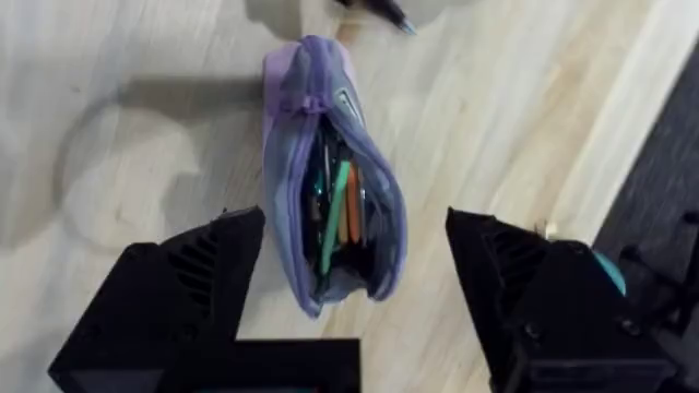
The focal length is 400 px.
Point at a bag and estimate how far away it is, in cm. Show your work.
Pixel: (329, 197)
Opposite edges: (283, 48), (361, 287)
Size in the image = √((361 - 283)² + (287 - 48)²) = 251 px
Actual size ≈ 21.2 cm
Distance from the camera = focal length · actual size / size in the image = 400 · 21.2 / 251 = 33.8 cm
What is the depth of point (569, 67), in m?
0.425
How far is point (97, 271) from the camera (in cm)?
33.5
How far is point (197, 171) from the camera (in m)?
0.337
